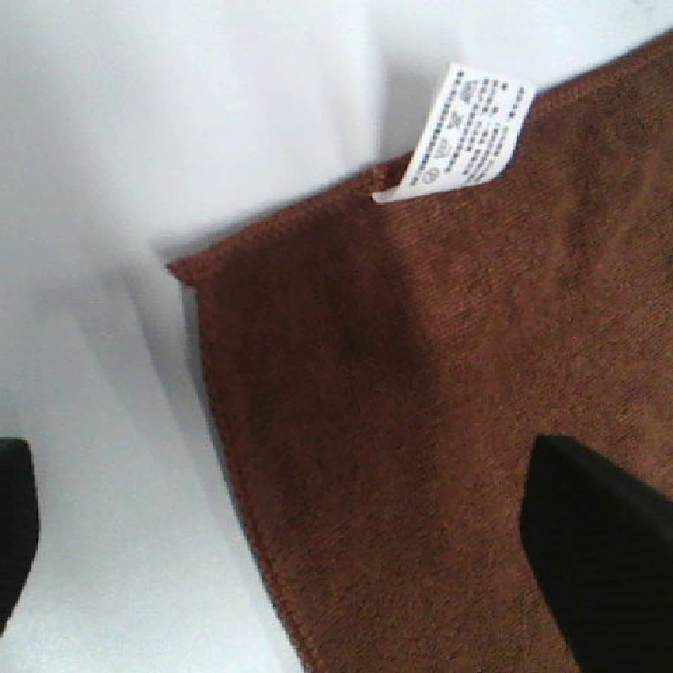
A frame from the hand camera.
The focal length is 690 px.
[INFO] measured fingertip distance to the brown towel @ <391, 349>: 4.7 centimetres
